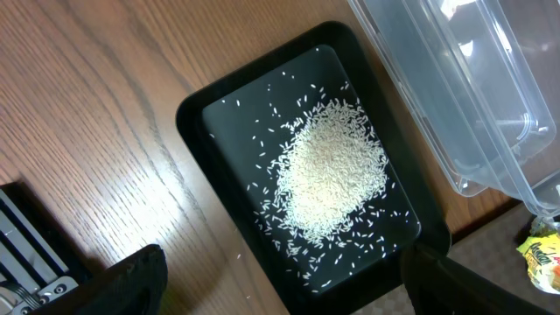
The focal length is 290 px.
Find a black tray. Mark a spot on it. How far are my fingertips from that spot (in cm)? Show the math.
Where the fingertips would meet: at (279, 258), depth: about 9.5 cm
Black tray: at (321, 58), depth: about 30.0 cm
Ahead = object depth - fingertip depth = 30.0 - 9.5 = 20.5 cm
Right of the fingertips: about 4.3 cm
Down from the fingertips: about -13.9 cm
Distance = sqrt(ahead^2 + right^2 + down^2) = sqrt(20.5^2 + 4.3^2 + (-13.9)^2) = 25.1 cm
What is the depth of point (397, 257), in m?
0.333
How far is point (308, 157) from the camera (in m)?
0.310
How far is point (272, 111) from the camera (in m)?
0.301
